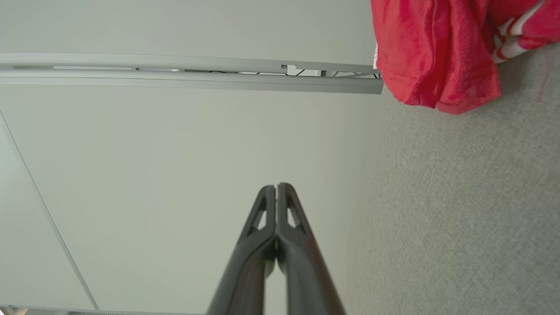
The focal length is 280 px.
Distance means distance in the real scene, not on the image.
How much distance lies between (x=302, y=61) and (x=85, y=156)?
0.659m

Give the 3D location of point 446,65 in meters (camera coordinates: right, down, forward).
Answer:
(0.100, -0.056, 0.169)

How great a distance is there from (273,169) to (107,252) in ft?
2.167

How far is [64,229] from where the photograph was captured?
882mm

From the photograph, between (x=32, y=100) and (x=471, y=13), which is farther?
(x=32, y=100)

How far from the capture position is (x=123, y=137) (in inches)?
29.50

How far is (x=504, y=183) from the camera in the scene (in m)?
0.166

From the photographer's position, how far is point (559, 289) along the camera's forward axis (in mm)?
125

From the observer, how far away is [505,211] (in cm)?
16.3

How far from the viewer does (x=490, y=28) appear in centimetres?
16.2

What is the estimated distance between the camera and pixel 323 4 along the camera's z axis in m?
0.633

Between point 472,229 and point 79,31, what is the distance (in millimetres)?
827

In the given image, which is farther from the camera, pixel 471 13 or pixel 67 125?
pixel 67 125

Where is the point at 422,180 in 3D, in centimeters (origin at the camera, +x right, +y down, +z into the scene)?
(13.1, 2.1, 25.6)

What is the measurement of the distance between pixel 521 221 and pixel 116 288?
1.222 m

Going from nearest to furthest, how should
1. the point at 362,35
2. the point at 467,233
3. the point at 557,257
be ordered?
the point at 557,257 → the point at 467,233 → the point at 362,35

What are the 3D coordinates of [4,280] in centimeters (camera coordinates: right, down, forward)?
(-106.4, 47.4, 98.3)

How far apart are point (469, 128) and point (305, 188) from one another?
646 millimetres

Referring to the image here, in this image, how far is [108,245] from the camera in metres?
0.911

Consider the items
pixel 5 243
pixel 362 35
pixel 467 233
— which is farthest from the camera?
pixel 5 243

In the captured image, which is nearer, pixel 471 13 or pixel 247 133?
pixel 471 13

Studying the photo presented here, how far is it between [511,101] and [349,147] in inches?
24.28

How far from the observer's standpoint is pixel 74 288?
3.262ft
